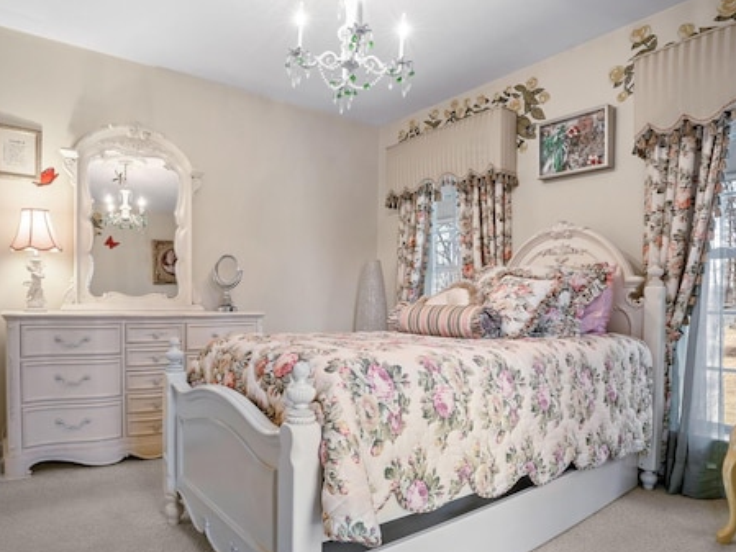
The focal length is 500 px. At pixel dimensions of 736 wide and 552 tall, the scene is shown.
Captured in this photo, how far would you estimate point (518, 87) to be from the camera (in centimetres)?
363

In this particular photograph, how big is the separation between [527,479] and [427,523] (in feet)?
1.91

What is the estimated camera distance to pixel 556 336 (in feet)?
7.99

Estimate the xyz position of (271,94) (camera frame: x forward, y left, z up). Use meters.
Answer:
(4.00, 0.77, 1.43)

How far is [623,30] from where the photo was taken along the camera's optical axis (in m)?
3.10

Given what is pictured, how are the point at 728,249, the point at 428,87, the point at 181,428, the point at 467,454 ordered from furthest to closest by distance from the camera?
the point at 428,87
the point at 728,249
the point at 181,428
the point at 467,454

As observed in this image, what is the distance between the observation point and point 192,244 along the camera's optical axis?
368 centimetres

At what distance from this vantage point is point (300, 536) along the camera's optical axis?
1.27 meters

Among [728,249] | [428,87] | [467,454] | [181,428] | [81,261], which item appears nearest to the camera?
[467,454]

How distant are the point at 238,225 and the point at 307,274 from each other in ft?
2.39

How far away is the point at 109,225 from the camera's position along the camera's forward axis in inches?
131

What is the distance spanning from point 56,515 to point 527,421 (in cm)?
209

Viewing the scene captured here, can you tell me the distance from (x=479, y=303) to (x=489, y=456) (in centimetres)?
106

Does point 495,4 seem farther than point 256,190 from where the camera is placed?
No

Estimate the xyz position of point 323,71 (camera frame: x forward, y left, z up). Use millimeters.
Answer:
(3541, 314, 1419)

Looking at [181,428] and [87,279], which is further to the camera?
[87,279]

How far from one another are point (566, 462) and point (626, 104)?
2.19 m

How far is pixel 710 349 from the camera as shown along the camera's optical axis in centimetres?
270

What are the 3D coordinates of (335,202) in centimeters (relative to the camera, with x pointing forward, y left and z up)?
(444, 30, 64)

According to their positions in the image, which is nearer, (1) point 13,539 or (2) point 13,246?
(1) point 13,539

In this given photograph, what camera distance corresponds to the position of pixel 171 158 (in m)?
3.55

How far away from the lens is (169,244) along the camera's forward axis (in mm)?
3531

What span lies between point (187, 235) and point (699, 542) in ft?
11.0
